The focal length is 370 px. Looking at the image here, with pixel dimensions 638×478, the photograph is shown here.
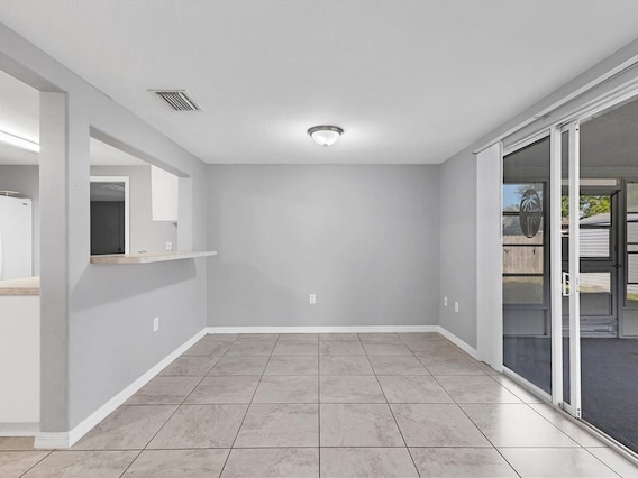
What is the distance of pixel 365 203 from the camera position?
16.8 feet

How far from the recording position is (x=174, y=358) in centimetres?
399

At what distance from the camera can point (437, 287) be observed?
5.12 meters

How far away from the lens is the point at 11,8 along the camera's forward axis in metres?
1.71

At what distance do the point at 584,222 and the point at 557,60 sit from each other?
133 inches

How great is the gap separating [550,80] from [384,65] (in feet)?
3.78

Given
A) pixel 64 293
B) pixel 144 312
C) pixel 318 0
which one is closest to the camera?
pixel 318 0

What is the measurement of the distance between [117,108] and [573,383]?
389cm

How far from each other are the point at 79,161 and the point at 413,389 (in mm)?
3080

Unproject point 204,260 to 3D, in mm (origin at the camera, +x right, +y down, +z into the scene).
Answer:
(-1538, 296, 4998)

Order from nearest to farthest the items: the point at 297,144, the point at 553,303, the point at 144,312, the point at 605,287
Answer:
the point at 553,303
the point at 144,312
the point at 297,144
the point at 605,287

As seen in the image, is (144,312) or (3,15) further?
(144,312)

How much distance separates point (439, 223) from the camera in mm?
5113

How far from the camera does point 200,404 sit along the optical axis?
9.51ft

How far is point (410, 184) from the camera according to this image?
5.13 metres

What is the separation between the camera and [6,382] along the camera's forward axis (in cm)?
237

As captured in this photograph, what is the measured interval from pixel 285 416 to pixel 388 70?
2460 millimetres

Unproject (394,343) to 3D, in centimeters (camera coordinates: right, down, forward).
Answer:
(93, 129, 456)

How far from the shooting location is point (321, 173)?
16.7 ft

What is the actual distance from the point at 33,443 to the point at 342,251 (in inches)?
144

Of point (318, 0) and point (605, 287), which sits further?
point (605, 287)

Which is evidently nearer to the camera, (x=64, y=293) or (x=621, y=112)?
(x=64, y=293)

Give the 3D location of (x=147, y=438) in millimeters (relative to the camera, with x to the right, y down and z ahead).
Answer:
(-1111, 1293, 2400)
